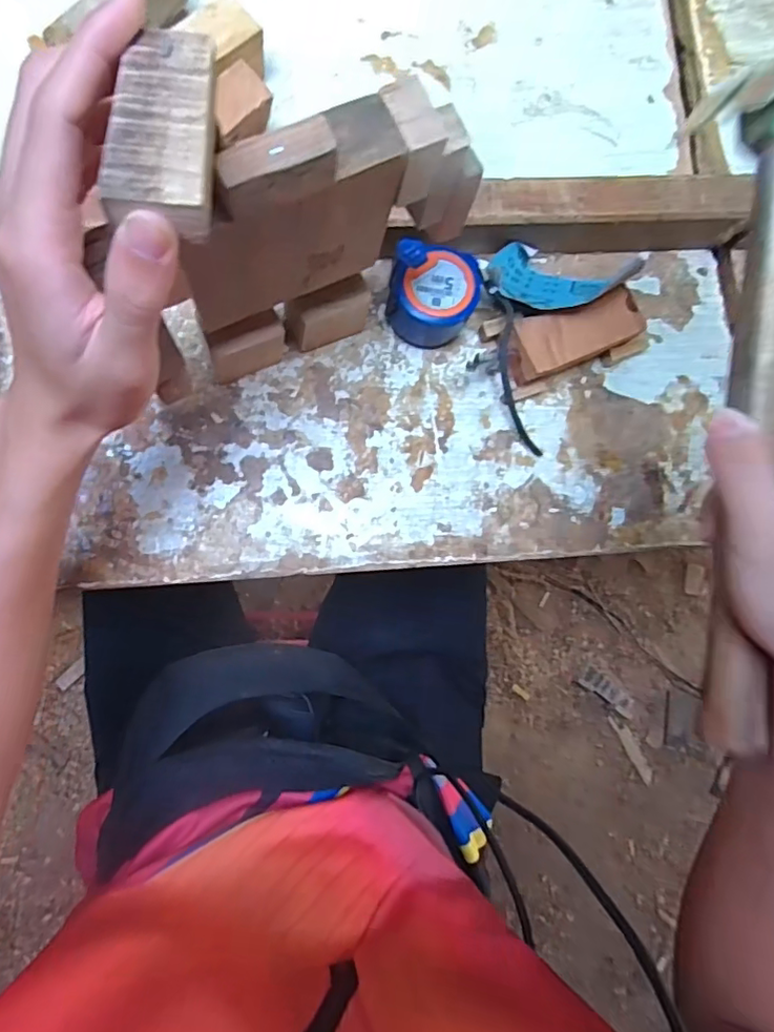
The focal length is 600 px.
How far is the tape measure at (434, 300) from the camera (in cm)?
42.6
